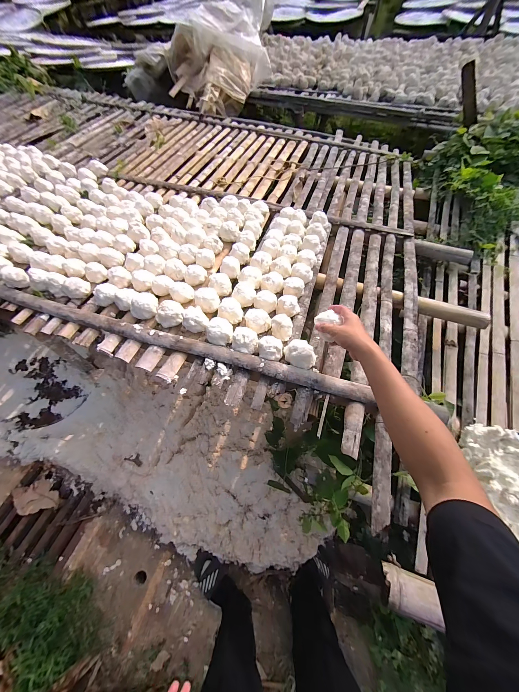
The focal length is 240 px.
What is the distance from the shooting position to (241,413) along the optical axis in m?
1.158

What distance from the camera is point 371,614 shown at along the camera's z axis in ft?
3.158

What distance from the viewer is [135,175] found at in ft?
4.069

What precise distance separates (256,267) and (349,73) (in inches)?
82.71

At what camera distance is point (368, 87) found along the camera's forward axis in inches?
67.10

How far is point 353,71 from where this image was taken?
70.85 inches

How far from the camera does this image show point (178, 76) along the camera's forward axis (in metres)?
1.793

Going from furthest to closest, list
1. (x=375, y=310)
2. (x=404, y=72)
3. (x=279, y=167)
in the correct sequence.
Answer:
1. (x=404, y=72)
2. (x=279, y=167)
3. (x=375, y=310)

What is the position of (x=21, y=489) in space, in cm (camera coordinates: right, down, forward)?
(-111.4, 67.1, 113.9)

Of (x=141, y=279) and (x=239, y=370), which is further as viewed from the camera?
(x=141, y=279)

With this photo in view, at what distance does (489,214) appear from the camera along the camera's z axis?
3.210 ft

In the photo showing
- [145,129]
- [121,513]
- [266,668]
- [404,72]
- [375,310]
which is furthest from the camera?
[404,72]

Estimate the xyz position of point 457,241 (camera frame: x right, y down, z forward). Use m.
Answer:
(0.867, -0.458, 1.065)

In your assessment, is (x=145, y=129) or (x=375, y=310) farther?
(x=145, y=129)

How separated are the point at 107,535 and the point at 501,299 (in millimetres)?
1883

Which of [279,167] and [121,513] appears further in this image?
[279,167]

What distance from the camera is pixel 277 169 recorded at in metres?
1.281

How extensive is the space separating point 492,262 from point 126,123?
2163 mm

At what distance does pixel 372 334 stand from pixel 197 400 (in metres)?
0.871

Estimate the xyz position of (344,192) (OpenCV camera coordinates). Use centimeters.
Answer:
(41.7, -75.3, 119.4)

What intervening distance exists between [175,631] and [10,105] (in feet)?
10.218

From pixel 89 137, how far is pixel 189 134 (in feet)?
1.943

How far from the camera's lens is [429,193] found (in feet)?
4.078
